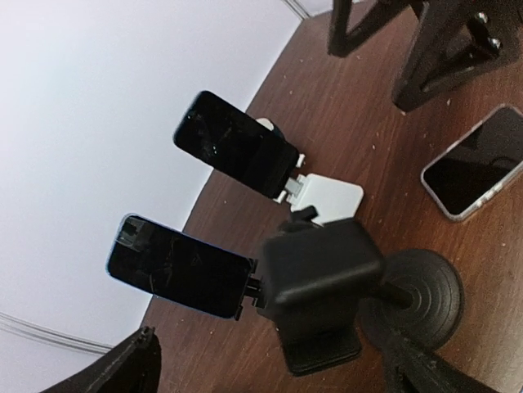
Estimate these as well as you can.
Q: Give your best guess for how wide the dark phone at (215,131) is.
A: 2.7 inches
